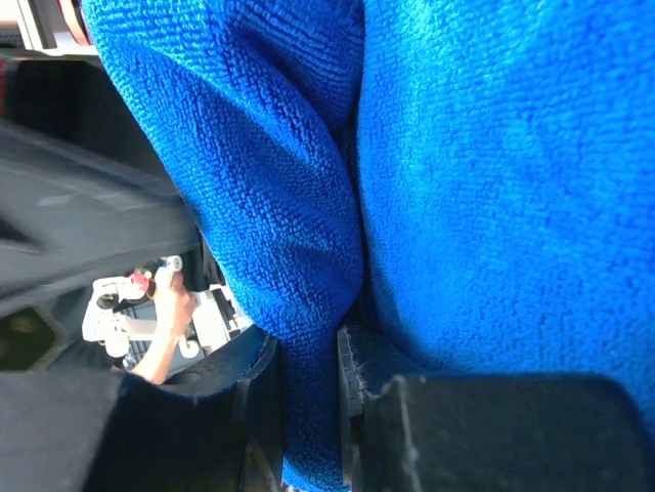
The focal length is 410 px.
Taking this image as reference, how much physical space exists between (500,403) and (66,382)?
0.036 meters

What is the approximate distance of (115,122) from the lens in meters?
0.171

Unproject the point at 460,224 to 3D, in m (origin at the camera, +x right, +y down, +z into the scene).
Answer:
(0.026, -0.005, 0.080)

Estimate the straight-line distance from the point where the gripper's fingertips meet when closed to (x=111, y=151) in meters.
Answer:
0.113

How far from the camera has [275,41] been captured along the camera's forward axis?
0.086 m

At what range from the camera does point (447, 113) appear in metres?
0.076

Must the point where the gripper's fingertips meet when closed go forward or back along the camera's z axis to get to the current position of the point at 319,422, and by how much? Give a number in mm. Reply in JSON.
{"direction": "back", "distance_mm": 38}

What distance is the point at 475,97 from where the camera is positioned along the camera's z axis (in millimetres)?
69

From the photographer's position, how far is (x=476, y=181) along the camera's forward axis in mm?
74

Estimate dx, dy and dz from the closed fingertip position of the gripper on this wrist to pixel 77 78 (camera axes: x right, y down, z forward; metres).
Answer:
(-0.099, -0.090, 0.016)

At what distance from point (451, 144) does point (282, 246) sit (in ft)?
0.145

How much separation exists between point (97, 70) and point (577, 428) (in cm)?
19.5

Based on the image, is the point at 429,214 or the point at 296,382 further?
the point at 296,382

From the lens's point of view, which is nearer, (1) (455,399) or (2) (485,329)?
(1) (455,399)

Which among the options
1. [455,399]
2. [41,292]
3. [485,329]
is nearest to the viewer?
[455,399]

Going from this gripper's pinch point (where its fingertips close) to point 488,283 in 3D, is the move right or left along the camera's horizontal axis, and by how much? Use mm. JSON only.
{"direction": "right", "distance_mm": 37}

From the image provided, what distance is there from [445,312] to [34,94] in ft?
0.557

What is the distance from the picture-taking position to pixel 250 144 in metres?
0.092

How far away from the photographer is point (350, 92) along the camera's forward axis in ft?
0.333

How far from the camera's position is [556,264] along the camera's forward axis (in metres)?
0.065

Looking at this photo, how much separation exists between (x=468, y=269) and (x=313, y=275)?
3.8 centimetres

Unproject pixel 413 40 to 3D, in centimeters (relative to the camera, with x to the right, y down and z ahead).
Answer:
(1.6, -4.0, 7.7)

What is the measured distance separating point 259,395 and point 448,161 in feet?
0.198

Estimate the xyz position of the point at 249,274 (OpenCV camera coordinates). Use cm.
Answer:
(-2.0, 0.6, 10.0)

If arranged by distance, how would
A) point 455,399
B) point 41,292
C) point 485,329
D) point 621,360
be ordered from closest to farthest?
point 455,399, point 621,360, point 485,329, point 41,292

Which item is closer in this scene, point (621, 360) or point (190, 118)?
point (621, 360)

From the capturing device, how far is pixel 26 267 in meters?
0.104
